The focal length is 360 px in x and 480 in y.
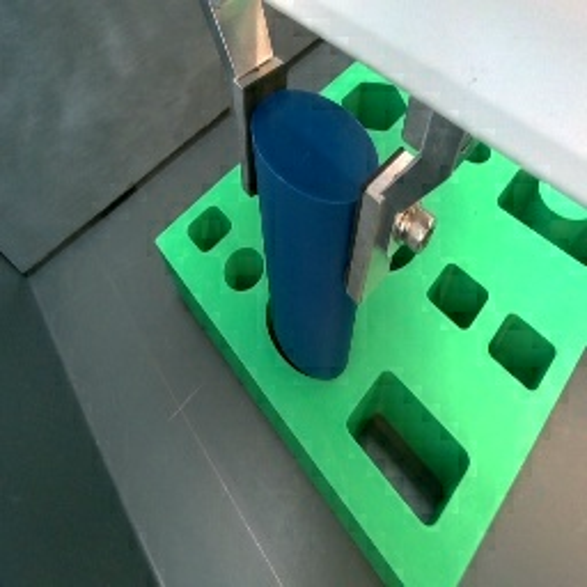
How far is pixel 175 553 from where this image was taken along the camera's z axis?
0.699ft

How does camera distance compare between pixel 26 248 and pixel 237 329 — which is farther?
pixel 26 248

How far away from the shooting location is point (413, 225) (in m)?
0.117

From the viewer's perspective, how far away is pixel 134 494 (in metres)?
0.230

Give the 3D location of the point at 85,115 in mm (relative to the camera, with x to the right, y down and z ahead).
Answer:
(-185, -125, 329)

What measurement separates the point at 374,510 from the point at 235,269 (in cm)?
14.4

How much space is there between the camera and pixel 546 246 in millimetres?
218

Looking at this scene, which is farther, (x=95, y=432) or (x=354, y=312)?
(x=95, y=432)

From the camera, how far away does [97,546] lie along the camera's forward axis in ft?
0.624

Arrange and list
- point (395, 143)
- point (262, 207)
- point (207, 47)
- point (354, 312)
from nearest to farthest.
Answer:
point (262, 207) < point (354, 312) < point (395, 143) < point (207, 47)

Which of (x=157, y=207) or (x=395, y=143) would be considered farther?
(x=157, y=207)

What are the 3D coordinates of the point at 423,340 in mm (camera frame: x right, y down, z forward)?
(76, 19, 200)

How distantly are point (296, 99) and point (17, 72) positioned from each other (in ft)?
0.967

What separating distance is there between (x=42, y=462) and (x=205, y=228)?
0.149m

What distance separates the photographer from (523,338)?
0.204 m

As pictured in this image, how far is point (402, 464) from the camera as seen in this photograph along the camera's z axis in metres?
0.222

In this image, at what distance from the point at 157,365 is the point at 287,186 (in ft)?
0.612

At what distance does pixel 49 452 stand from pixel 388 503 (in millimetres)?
190

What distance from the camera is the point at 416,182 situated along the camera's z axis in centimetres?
11.2

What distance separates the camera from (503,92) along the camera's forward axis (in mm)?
64

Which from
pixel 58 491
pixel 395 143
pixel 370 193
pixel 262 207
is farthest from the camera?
pixel 395 143

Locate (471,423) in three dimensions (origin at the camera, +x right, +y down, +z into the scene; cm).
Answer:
(9.2, 4.8, 17.8)

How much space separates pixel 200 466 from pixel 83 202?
22.3 centimetres
